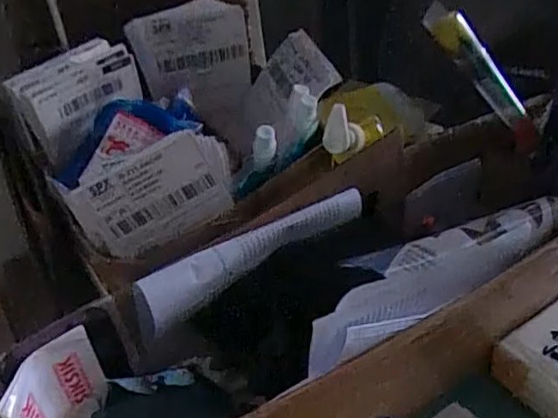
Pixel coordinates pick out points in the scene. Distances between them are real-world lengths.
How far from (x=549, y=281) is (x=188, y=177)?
328 millimetres

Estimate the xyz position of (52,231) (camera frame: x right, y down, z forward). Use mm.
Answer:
(-202, 20, 531)

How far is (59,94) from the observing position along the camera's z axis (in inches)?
20.63

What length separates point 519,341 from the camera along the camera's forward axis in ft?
1.708

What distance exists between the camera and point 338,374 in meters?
0.410

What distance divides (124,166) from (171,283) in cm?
9.8

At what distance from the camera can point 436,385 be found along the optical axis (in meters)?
0.525

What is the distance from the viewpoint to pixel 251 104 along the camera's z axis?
23.93 inches

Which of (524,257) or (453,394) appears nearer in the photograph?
(524,257)

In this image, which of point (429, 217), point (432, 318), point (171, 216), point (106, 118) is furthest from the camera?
point (429, 217)

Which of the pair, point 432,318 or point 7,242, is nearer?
point 432,318

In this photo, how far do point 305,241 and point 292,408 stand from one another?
163 millimetres

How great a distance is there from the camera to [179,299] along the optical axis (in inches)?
18.12

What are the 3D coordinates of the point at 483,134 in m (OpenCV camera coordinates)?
(0.223, -0.081, 0.640)

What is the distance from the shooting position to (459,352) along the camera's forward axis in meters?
0.504

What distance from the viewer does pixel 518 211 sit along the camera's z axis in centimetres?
50.3

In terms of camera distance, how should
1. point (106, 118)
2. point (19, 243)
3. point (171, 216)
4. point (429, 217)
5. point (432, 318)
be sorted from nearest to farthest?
point (432, 318), point (171, 216), point (106, 118), point (429, 217), point (19, 243)

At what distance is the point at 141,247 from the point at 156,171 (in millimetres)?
68

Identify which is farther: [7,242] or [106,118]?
[7,242]

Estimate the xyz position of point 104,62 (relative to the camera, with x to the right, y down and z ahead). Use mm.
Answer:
(-155, -130, 527)

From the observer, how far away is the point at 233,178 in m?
0.497

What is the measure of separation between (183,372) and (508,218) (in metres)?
0.301

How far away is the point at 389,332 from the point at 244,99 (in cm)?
29.5
